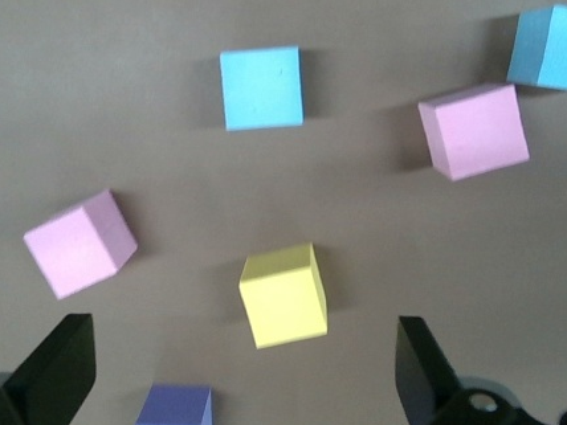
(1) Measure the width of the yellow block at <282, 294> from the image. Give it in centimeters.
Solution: 6.6
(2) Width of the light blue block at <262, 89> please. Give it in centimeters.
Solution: 6.0
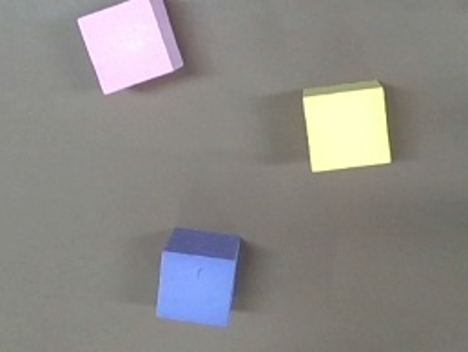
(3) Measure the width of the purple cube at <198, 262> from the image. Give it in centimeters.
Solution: 6.1
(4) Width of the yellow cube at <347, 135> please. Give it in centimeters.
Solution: 6.2
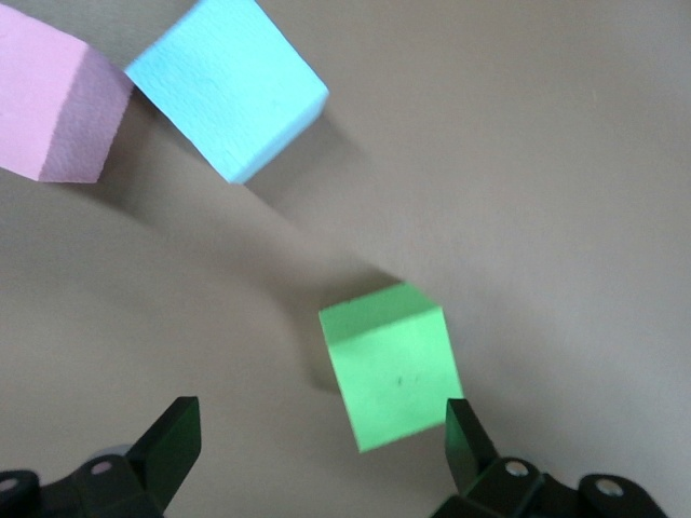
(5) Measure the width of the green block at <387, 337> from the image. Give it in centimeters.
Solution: 5.9
